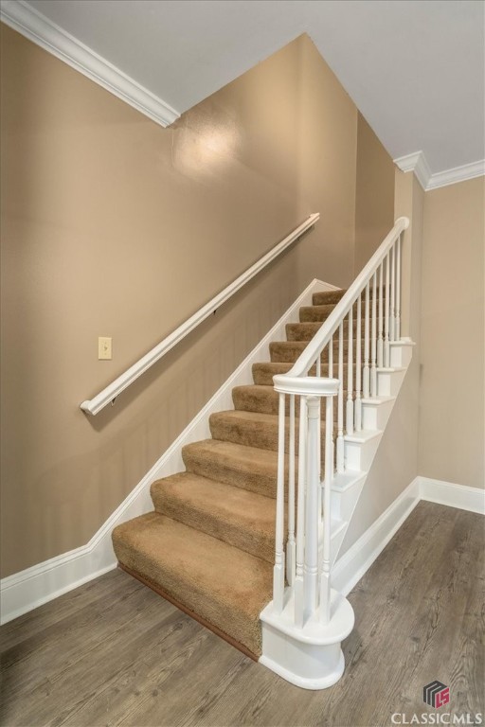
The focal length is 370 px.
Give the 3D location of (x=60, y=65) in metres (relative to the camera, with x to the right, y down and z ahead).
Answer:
(-0.82, -1.34, 1.66)

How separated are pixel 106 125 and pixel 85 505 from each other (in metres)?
1.90

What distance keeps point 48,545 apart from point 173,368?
3.59 feet

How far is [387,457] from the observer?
2.21m

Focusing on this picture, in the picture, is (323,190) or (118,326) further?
(323,190)

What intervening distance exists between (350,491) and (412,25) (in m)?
1.96

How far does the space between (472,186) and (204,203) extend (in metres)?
1.86

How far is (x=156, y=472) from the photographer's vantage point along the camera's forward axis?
2168 mm

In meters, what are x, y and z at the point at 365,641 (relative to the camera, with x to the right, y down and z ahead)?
(0.47, 1.07, 1.42)

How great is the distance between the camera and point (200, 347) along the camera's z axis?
2.46 m

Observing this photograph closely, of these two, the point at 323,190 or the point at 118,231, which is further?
the point at 323,190

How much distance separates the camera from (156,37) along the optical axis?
5.04ft

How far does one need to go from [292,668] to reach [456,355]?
2.25 metres

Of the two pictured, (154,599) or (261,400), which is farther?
(261,400)

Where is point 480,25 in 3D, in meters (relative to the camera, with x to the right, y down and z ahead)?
(0.93, -1.32, 1.44)

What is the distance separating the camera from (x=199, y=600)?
4.88ft

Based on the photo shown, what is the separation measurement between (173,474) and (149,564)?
605 mm

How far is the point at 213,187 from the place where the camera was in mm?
2555

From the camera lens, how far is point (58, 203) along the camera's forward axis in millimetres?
1672

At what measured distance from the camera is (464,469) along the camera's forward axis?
264 cm

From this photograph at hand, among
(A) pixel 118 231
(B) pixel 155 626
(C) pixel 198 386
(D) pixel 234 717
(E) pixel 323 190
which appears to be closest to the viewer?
(D) pixel 234 717

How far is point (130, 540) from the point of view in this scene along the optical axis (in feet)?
5.96

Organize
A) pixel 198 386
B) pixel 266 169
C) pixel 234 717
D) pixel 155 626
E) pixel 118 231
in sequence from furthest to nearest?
1. pixel 266 169
2. pixel 198 386
3. pixel 118 231
4. pixel 155 626
5. pixel 234 717
